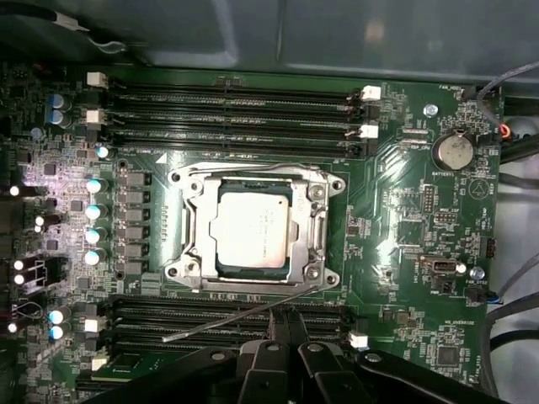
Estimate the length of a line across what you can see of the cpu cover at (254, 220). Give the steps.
Actual size: about 7.4 cm
Edges: (251, 292), (258, 165)
Apparent size = sqrt((258 - 251)^2 + (292 - 165)^2) = 127 px
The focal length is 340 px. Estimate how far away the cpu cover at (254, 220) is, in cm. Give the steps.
Depth = focal length * actual size / apparent size = 340 * 7.4 / 127 = 19.8 cm
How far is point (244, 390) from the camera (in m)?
0.081
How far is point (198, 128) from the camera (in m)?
0.193
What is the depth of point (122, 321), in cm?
19.3
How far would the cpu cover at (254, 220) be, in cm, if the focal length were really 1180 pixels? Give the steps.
Depth = focal length * actual size / apparent size = 1180 * 7.4 / 127 = 68.8 cm
